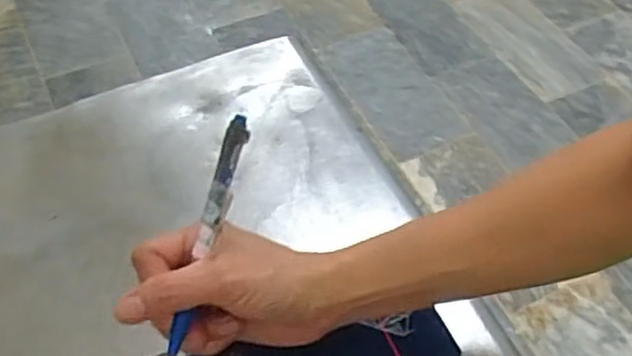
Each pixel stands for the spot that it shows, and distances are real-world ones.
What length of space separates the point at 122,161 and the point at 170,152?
3.4 cm

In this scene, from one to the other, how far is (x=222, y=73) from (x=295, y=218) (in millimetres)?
159

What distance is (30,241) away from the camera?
0.489 m

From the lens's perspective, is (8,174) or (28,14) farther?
(28,14)

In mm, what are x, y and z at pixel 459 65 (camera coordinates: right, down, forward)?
(344, -270, 1670)

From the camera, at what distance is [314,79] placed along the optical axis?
1.965ft

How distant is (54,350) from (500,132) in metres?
1.260

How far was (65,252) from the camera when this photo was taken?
480mm

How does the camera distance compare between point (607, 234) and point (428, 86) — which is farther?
point (428, 86)

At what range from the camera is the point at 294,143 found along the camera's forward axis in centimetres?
54.4

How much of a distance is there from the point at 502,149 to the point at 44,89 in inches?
40.24

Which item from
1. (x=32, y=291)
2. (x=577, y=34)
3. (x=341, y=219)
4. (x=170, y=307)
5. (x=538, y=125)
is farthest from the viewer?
(x=577, y=34)

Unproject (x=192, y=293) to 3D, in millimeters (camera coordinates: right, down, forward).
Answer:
(-60, 56, 353)

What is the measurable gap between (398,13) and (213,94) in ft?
4.251

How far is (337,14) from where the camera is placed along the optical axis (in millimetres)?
1762

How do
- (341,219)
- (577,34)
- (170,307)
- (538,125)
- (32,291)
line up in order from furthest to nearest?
(577,34)
(538,125)
(341,219)
(32,291)
(170,307)

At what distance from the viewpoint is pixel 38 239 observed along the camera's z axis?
0.490 meters

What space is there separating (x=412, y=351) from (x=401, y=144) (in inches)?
44.47

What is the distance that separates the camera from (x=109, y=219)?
493 mm

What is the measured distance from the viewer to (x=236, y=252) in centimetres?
37.7

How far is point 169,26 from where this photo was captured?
176.0 centimetres

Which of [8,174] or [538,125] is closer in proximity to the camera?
[8,174]

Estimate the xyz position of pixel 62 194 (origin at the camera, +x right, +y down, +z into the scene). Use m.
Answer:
(-0.178, 0.012, 0.510)
